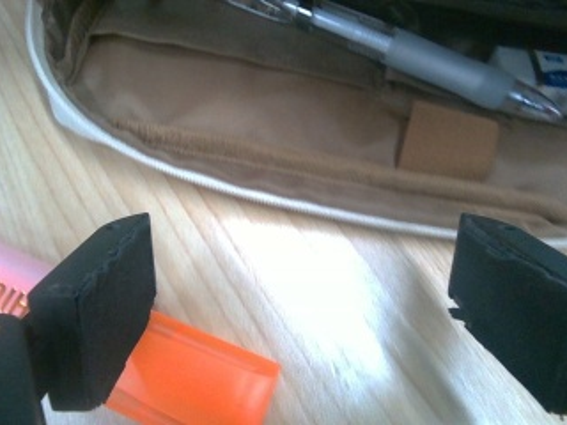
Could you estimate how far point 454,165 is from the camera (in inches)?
4.63

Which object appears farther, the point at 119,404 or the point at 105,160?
the point at 105,160

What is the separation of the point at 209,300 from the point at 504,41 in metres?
0.13

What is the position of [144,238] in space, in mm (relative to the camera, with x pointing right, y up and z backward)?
(-30, -6, -82)

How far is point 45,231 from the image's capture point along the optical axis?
114 millimetres

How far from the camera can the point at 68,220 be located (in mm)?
116

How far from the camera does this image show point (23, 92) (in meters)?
0.14

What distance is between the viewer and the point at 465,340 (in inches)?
4.14

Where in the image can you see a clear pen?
(426, 61)

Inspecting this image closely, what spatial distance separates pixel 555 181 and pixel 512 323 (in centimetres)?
6.9

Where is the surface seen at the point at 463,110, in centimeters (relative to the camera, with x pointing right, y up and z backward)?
(5.9, 3.3, -12.8)

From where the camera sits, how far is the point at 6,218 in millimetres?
115

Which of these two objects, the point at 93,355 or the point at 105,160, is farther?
the point at 105,160

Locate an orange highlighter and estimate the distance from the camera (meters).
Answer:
[186,372], 0.085 meters

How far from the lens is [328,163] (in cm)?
11.9

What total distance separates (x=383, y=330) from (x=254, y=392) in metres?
0.04

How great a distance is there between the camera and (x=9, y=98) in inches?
5.32

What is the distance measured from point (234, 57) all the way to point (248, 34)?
0.01 m

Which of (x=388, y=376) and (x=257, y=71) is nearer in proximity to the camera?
(x=388, y=376)
